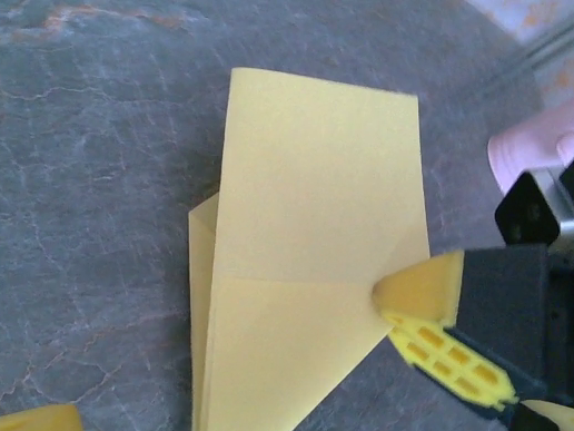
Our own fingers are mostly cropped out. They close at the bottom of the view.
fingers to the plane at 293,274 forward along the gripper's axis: 0.092 m
